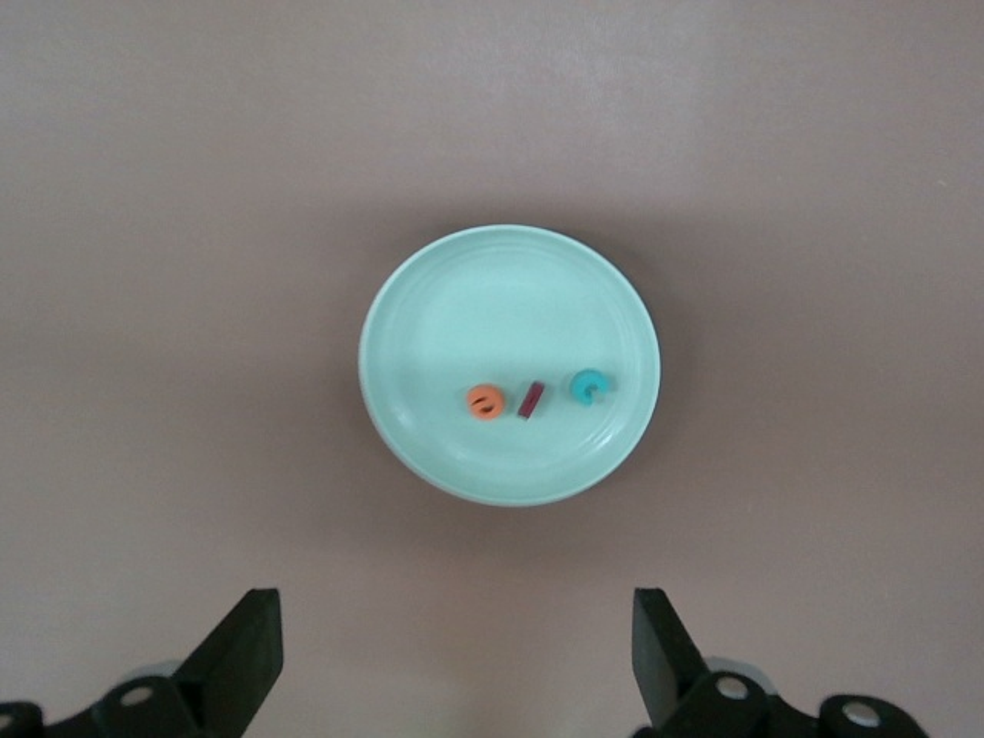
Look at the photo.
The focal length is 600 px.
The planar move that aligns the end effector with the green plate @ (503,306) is 14 millimetres right and 87 millimetres up.
